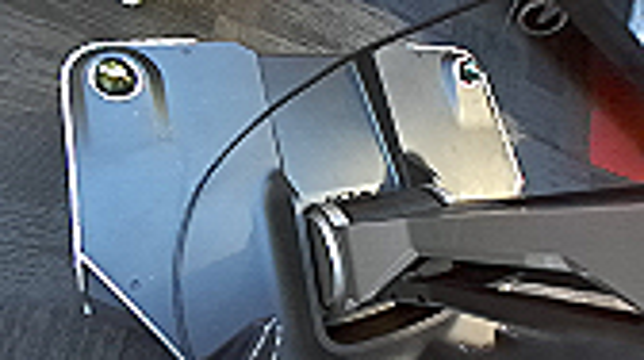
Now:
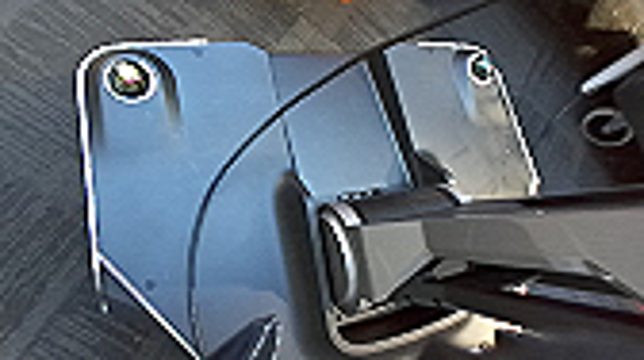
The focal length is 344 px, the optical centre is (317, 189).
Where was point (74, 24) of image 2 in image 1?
out of view
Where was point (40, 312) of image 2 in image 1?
out of view
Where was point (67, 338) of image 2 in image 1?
out of view
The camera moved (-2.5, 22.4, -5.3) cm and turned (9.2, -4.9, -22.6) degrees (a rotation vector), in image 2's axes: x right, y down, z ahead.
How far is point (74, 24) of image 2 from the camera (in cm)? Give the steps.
Match in image 1: out of view, so can't triangulate
Depth by eye ≈ 61.6 cm
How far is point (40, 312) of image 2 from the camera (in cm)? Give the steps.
Match in image 1: out of view, so can't triangulate
Depth by eye ≈ 54.4 cm
